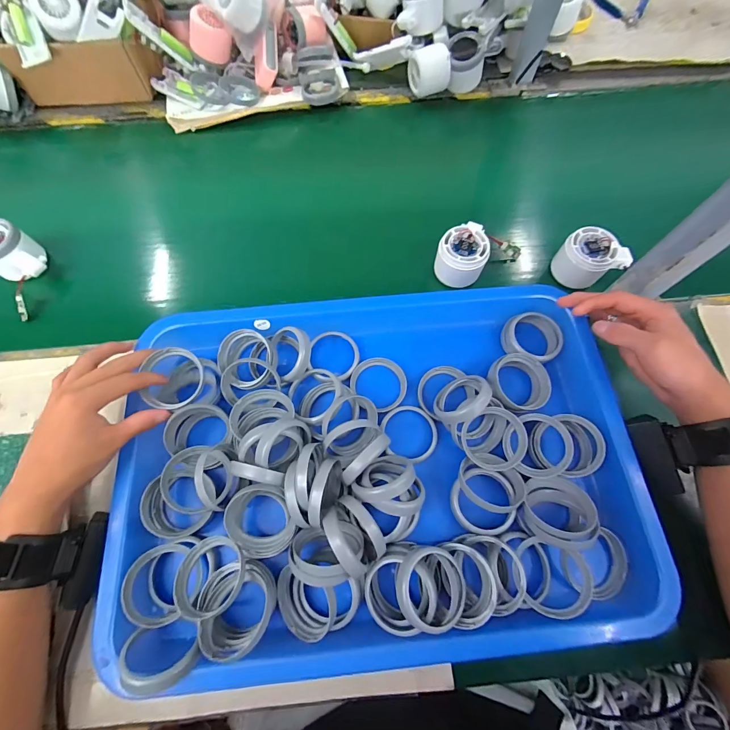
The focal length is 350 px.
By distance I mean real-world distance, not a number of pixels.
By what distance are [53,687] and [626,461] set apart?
1.722 ft

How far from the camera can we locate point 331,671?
0.969 ft

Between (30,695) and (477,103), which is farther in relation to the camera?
(477,103)

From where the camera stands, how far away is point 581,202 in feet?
1.98

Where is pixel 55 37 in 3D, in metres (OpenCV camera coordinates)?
(-0.436, -0.463, 0.499)

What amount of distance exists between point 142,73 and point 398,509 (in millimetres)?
725

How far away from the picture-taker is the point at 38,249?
452mm

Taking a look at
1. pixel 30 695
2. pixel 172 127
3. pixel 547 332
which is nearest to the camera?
pixel 30 695

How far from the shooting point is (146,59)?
539 millimetres

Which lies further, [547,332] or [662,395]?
[547,332]

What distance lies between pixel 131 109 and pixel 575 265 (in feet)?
2.32

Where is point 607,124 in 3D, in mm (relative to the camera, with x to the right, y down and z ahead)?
(386, -383, 563)

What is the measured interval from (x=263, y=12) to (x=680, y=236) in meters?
0.63

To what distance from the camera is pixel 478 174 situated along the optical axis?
70.8cm

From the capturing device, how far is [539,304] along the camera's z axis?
394 mm

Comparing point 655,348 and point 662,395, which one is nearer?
point 655,348

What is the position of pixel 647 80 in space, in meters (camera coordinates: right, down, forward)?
(0.481, -0.484, 0.602)

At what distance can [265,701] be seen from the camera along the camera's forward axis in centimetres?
30.0

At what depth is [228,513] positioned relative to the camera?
11.79 inches

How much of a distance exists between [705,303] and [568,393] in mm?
220

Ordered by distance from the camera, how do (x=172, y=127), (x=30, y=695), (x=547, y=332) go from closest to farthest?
(x=30, y=695)
(x=547, y=332)
(x=172, y=127)

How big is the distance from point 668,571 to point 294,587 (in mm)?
316

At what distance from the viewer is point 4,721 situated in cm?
25.3
